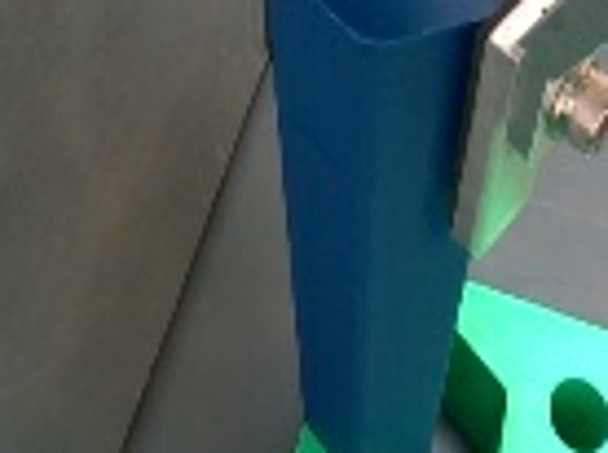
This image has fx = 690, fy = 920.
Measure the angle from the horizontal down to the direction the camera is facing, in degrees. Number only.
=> 56
